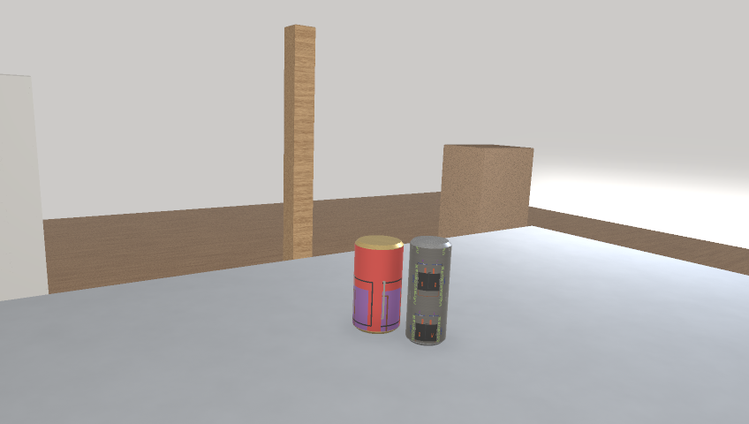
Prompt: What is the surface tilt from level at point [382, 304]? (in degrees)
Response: 90

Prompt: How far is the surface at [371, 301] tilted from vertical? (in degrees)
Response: 0

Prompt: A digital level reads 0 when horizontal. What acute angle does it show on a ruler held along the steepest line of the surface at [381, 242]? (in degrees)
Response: 2

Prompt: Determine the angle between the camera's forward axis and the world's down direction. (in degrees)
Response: 80

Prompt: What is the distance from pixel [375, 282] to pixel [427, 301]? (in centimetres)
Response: 7

